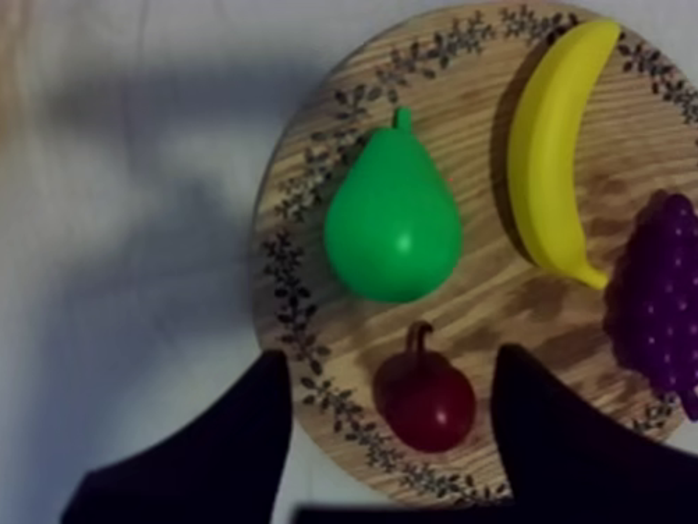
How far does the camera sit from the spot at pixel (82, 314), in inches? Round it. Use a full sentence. From the viewpoint of this photo, the spot at pixel (82, 314) is 12 in away.
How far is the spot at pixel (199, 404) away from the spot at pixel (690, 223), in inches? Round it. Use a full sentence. Measured in 3D, the distance from the spot at pixel (199, 404) to the spot at pixel (690, 223) is 13 in.
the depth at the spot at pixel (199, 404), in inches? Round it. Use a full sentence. Relative to the camera, the spot at pixel (199, 404) sits at a depth of 13 in.
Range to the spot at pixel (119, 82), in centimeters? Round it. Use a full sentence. The spot at pixel (119, 82) lies at roughly 29 cm from the camera.
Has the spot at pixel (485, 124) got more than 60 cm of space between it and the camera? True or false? False.
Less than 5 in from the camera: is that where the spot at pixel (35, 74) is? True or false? False.
